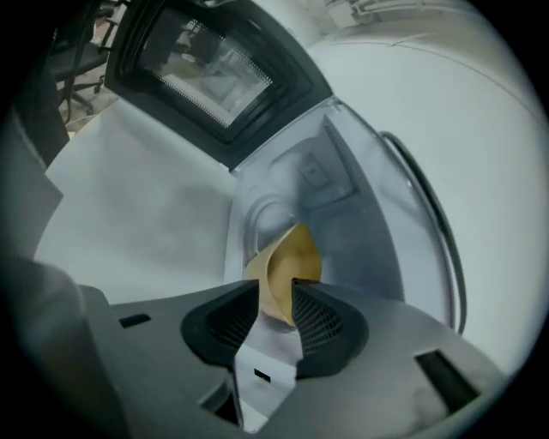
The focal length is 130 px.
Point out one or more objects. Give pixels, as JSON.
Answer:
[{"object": "yellow container", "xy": [286, 261]}]

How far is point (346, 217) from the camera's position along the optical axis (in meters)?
0.342

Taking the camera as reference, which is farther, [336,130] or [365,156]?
[336,130]

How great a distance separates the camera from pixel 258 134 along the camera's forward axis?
0.648 feet

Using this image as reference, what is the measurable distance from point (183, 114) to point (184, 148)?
61 millimetres

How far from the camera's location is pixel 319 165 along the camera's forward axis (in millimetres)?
276

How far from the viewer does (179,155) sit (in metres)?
0.184

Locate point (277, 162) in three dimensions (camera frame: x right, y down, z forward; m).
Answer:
(0.005, -0.114, 0.253)

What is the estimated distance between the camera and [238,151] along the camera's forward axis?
22.6cm

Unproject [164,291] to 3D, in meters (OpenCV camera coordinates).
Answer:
(-0.150, 0.099, 0.130)

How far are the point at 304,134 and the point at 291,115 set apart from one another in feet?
0.124

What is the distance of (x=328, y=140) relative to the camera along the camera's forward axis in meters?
0.198

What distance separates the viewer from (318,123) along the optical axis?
175 millimetres

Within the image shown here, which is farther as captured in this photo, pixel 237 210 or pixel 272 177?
pixel 272 177

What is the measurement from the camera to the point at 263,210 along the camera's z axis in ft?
0.887

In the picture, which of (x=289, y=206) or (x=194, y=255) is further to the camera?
(x=289, y=206)

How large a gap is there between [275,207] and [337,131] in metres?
0.200

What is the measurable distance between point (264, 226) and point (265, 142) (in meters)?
0.161
